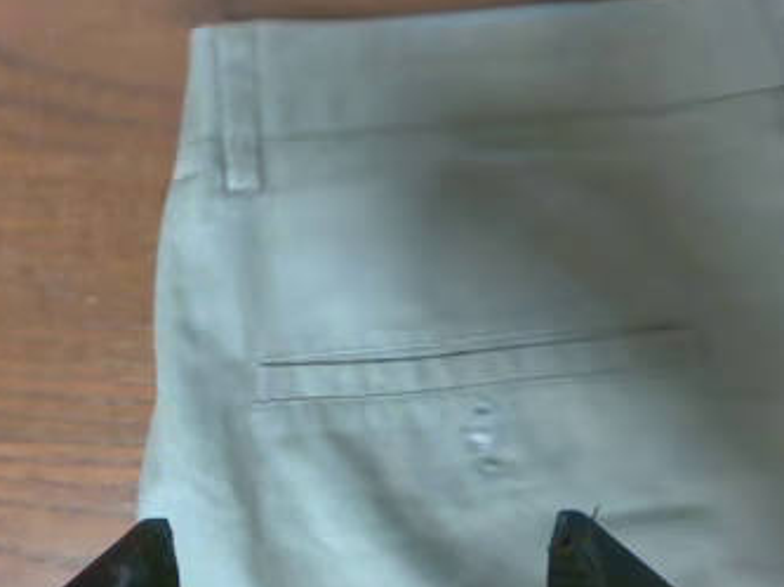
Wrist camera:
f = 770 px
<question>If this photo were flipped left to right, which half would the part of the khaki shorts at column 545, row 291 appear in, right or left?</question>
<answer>left</answer>
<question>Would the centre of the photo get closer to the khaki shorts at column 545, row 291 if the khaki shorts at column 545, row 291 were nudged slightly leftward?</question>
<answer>yes</answer>
